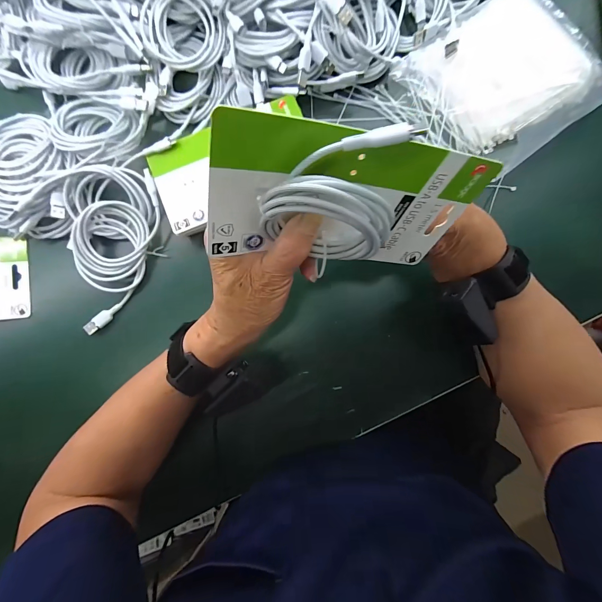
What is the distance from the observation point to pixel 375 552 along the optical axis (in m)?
0.21

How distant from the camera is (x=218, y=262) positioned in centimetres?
21.6

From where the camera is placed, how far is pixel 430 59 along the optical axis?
0.33 metres

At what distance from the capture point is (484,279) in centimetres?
25.7

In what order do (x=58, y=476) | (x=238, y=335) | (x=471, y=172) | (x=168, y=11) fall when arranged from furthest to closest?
(x=168, y=11), (x=58, y=476), (x=238, y=335), (x=471, y=172)

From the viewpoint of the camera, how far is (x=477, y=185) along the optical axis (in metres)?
0.20

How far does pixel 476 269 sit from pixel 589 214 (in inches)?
12.61

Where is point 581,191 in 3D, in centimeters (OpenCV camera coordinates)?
(40.9, -16.0, 43.4)

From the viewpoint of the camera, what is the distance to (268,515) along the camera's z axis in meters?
0.26

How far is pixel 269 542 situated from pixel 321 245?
8.61 inches

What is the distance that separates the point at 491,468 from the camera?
17.13 inches

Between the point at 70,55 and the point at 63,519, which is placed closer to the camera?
the point at 63,519

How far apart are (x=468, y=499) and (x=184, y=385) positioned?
0.29 metres

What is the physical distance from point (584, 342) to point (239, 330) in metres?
0.31

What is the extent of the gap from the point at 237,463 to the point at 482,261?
0.33 metres

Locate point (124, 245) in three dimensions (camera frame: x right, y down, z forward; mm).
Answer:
(-230, -72, 386)

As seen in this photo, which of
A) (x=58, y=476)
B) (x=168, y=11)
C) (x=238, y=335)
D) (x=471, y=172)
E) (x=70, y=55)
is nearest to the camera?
(x=471, y=172)

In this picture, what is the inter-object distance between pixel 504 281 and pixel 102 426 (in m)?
0.38

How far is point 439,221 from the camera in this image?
0.737 ft

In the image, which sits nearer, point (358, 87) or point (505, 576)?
point (505, 576)

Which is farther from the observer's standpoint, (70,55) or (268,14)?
(70,55)

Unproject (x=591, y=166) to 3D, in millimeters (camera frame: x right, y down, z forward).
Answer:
(410, -191, 419)

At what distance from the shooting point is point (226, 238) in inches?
7.92
